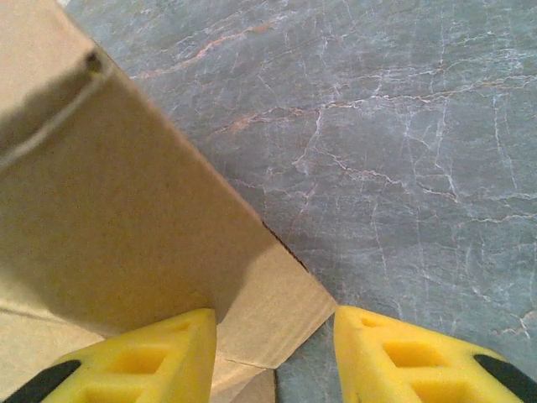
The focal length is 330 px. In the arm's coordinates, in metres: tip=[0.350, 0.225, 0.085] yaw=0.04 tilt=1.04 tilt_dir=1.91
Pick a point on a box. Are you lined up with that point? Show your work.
Box: at (126, 235)
Spot straight below the gripper: (341, 344)
Error right in the image ≈ -0.011 m
Error up in the image ≈ 0.011 m
Image right, in the arm's axes = (cos(yaw), sin(yaw)) = (cos(0.04), sin(0.04)) = (0.999, 0.040)
Image up, in the arm's axes = (-sin(yaw), cos(yaw)) = (-0.040, 0.999)
Move = error right × image right + error up × image up = -0.011 × (0.999, 0.040) + 0.011 × (-0.040, 0.999) = (-0.011, 0.011) m
Target = tip + move = (0.350, 0.225) + (-0.011, 0.011) = (0.339, 0.236) m
Length of the move = √((-0.011)² + 0.011²) = 0.016 m
Lined up (within 0.02 m)? 0.016 < 0.02, so yes
